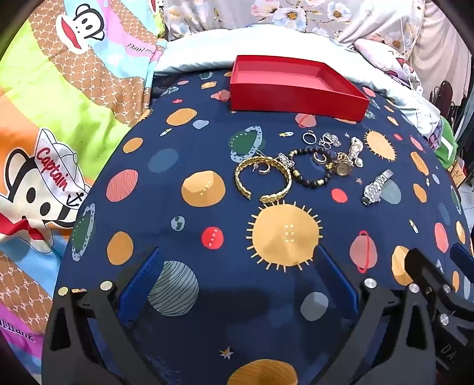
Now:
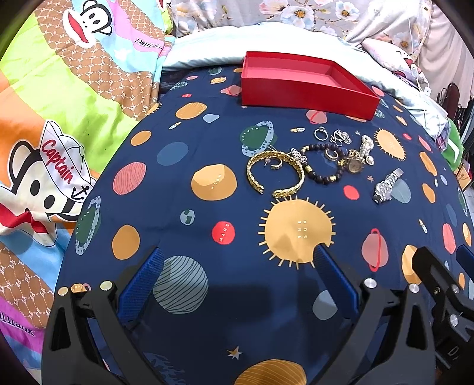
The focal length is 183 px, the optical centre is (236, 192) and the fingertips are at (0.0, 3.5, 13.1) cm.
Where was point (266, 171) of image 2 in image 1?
[254, 177]
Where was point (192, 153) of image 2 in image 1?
[182, 160]
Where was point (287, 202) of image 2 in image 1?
[274, 207]
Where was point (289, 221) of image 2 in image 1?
[276, 226]
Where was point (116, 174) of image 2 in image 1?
[109, 181]
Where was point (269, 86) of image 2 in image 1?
[259, 91]
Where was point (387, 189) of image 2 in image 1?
[376, 190]
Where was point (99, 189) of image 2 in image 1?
[94, 196]
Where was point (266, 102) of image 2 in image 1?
[255, 106]
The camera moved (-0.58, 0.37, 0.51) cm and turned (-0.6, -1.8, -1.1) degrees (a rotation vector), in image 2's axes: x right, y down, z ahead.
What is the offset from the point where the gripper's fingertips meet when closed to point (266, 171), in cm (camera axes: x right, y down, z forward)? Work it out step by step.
Match in image 1: (254, 177)
Lens distortion: small
Without the rotation = (254, 177) rotated by (0.6, 1.8, 1.1) degrees = (260, 175)
Shift in x = 260 − 266 = -6 px, too small to triangulate
Depth ≈ 18.8 cm
Right of the camera = (x − centre x) × depth ÷ focal length = (266 − 236) × 18.8 ÷ 183 = 3.1 cm
Down from the camera = (y − centre y) × depth ÷ focal length = (171 − 192) × 18.8 ÷ 183 = -2.2 cm
From the fingertips = (right, down, depth) − fingertips = (3.1, -2.2, 18.8) − (0.0, 3.5, 13.1) = (3.1, -5.7, 5.7) cm
Is that point where the fingertips would close? no
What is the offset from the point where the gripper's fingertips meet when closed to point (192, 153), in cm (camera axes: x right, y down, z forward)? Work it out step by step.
Match in image 1: (182, 160)
Lens distortion: small
Without the rotation = (182, 160) rotated by (0.6, 1.8, 1.1) degrees = (189, 157)
Shift in y = 157 − 153 = 4 px, too small to triangulate
Depth ≈ 20.9 cm
Right of the camera ≈ -5.3 cm
Down from the camera ≈ -4.7 cm
From the fingertips = (right, down, depth) − fingertips = (-5.3, -4.7, 20.9) − (0.0, 3.5, 13.1) = (-5.3, -8.2, 7.8) cm
Is that point where the fingertips would close? no
